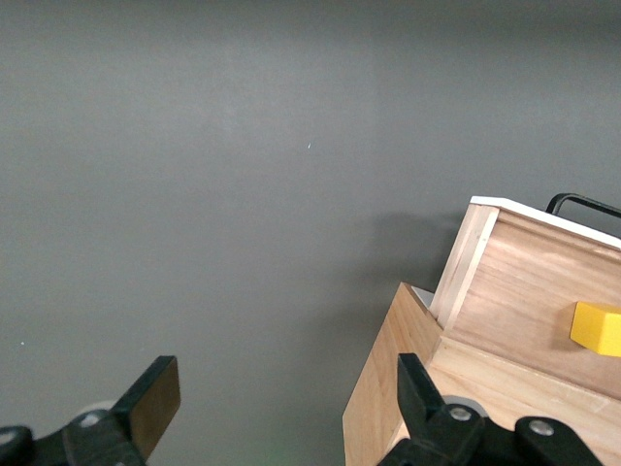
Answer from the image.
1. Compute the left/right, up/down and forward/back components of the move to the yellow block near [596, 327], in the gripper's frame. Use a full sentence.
In the end effector's own frame, reaching the yellow block near [596, 327] takes a move of 333 millimeters right, 64 millimeters down and 258 millimeters forward.
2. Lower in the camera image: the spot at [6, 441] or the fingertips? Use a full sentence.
In the camera image, the spot at [6, 441] appears lower than the fingertips.
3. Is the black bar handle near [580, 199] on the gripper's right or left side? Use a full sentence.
Aligning the TCP with the black bar handle near [580, 199] requires a shift to the right.
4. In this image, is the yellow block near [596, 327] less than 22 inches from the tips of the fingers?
yes
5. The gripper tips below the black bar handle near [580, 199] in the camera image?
Yes.
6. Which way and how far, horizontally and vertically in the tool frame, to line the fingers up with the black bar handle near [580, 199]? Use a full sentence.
In the tool frame, pointing the fingers straight at the black bar handle near [580, 199] calls for a shift of 310 millimeters right and 82 millimeters up.
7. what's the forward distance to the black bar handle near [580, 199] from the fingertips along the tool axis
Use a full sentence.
Counting only the direction the gripper points, the black bar handle near [580, 199] is ahead of the jaw tips by 263 millimeters.
